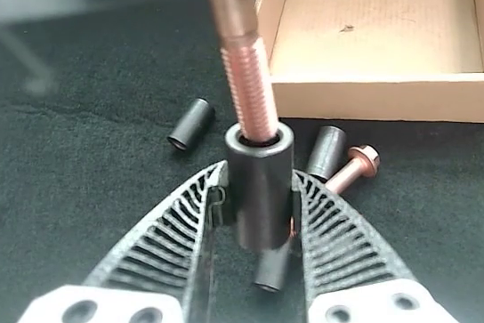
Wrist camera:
> How wide does the hand have to open to take the loose black sleeve at (189, 125)? Roughly is fine. Tell me briefly.
Approximately 2 cm.
> Now find how far the loose copper bolt at (356, 165) is from the upright black cylindrical sleeve at (260, 199). Roughly is fine. Tell me briefly.
It's about 14 cm.
> Out of the loose black sleeve at (189, 125) and the loose copper bolt at (356, 165), which one is the farther away? Tell me briefly.
The loose black sleeve.
> Tell me: the upright black cylindrical sleeve at (260, 199) or the open cardboard box at (389, 100), which is nearer the camera? Tell me briefly.
The upright black cylindrical sleeve, I think.
> how big is the loose black sleeve at (189, 125) lengthwise
Roughly is fine. Tell me briefly.
It's 4 cm long.
